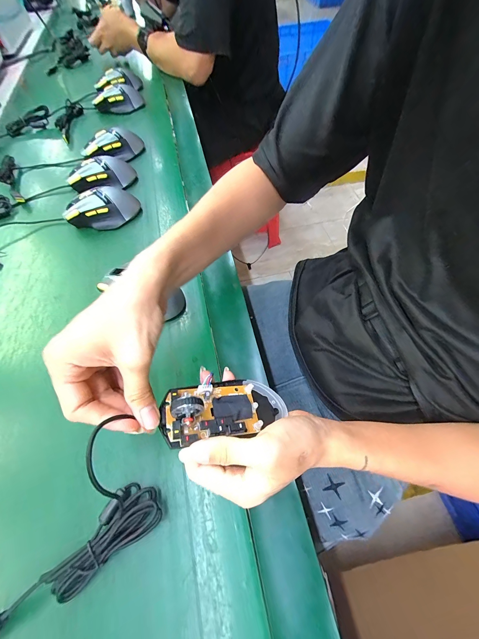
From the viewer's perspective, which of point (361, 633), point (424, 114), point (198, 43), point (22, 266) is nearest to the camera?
point (424, 114)

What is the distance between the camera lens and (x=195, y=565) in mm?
218

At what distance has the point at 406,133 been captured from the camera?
21.4 centimetres

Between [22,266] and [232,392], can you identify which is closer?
[232,392]

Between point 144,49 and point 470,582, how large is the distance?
1468mm

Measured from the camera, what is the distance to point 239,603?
0.207m

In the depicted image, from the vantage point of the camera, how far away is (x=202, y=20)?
62.7 cm

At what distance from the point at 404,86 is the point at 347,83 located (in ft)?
0.149

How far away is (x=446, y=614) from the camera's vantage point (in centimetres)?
50.8

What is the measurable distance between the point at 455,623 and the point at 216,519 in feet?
2.134

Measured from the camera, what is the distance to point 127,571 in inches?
8.70

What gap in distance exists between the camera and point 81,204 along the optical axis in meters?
0.400

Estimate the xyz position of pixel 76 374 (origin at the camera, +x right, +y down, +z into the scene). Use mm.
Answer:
(-115, 39, 182)

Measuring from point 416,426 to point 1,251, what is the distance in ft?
2.029

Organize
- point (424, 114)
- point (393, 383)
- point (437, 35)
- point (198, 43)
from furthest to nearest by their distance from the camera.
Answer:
1. point (198, 43)
2. point (393, 383)
3. point (424, 114)
4. point (437, 35)

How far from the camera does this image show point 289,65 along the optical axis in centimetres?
150.9

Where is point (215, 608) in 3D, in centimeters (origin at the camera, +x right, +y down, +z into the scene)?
(-1.9, 23.0, 20.5)

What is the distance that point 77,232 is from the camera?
16.94 inches

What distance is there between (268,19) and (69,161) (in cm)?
71.5

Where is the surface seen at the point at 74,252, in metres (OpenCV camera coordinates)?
(-0.263, -0.107, 0.410)

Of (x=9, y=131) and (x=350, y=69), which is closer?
(x=350, y=69)

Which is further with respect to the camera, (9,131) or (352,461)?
(9,131)
